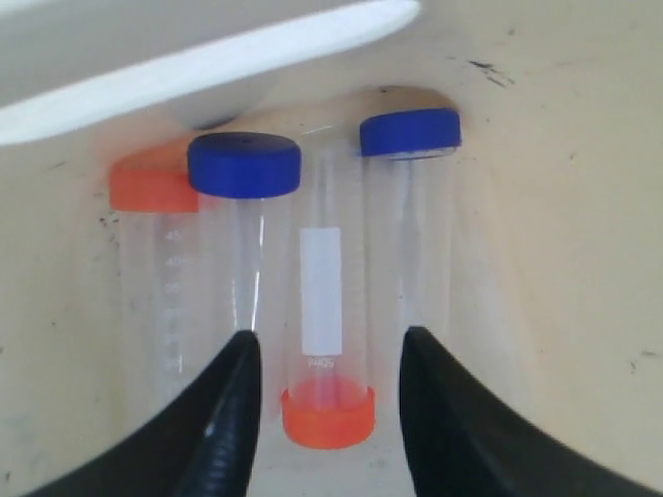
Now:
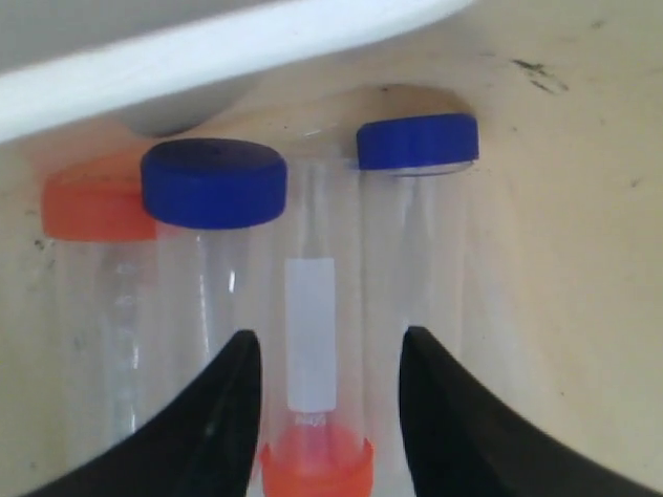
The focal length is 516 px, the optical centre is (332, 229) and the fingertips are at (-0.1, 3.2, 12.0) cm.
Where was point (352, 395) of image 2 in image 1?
[356, 349]
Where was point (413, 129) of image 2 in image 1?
[405, 121]
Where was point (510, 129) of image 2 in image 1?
[484, 120]
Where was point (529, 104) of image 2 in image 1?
[489, 97]
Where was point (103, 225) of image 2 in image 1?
[157, 200]
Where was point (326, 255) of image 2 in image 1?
[334, 225]
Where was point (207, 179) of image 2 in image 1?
[235, 159]
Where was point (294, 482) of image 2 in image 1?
[308, 417]
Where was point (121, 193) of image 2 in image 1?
[171, 174]
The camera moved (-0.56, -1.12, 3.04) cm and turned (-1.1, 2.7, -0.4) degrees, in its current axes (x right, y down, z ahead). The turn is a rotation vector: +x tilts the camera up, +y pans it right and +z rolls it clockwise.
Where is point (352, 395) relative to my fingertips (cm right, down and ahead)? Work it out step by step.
Match in image 1: (356, 349)
Lens distortion: small
With the camera's turn undone = (356, 349) rotated by (1.1, -2.7, 0.4) degrees = (331, 339)
Disparity in y = 339 − 395 = -56 px
Pixels from centre = 339 − 229 = 110 px
Depth = (focal length × move down − pixels from centre × move ahead) / disparity = (516 × (-1.12) − 110 × 3.04) / (-56) = (-577.92 − 334.4) / (-56) = -912.32 / (-56) = 16.3 cm
Right of the camera = (x − centre x) × depth / focal length = (352 − 332) × 16.3 / 516 = 0.6 cm
Down from the camera = (y − centre y) × depth / focal length = (395 − 229) × 16.3 / 516 = 5.2 cm
Offset = (right, down, depth) − fingertips = (0.6, 5.2, 16.3) − (-0.1, 3.2, 12.0) = (0.7, 2.0, 4.3) cm
Between the fingers? no
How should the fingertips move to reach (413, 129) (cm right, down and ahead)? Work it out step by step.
Match in image 1: (405, 121)
Lens distortion: small
With the camera's turn undone = (405, 121) rotated by (1.1, -2.7, 0.4) degrees = (381, 112)
Disparity in x = 381 − 413 = -32 px
Pixels from centre = 381 − 332 = 49 px
Depth = (focal length × move right − pixels from centre × move ahead) / disparity = (516 × (-0.56) − 49 × 3.04) / (-32) = (-288.96 − 148.96) / (-32) = -437.92 / (-32) = 13.7 cm
Right of the camera = (x − centre x) × depth / focal length = (413 − 332) × 13.7 / 516 = 2.2 cm
Down from the camera = (y − centre y) × depth / focal length = (129 − 229) × 13.7 / 516 = -2.7 cm
Offset = (right, down, depth) − fingertips = (2.2, -2.7, 13.7) − (-0.1, 3.2, 12.0) = (2.3, -5.9, 1.7) cm
Between the fingers? no
